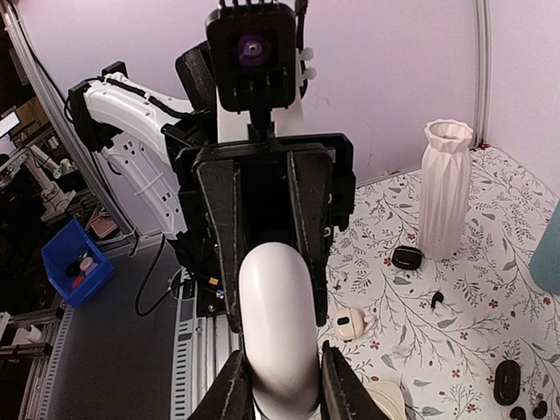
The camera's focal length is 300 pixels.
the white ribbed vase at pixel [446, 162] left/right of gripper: Right.
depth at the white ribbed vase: 360 millimetres.
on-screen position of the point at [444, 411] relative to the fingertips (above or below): Below.
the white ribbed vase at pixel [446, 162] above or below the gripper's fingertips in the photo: Above.
